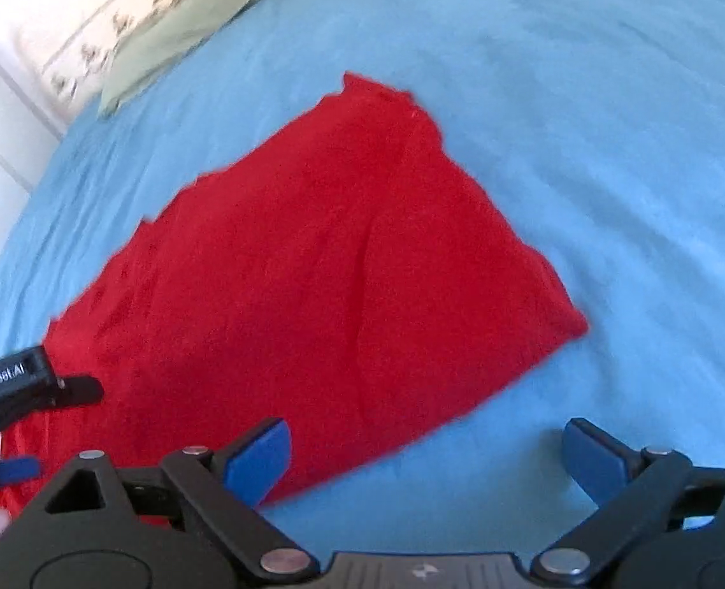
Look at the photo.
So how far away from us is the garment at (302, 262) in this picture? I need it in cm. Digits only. 22.6
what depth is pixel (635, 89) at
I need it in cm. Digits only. 22.2
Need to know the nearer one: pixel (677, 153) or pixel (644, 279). pixel (644, 279)
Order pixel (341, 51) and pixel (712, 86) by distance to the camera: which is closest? pixel (712, 86)
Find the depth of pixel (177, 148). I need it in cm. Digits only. 49.7
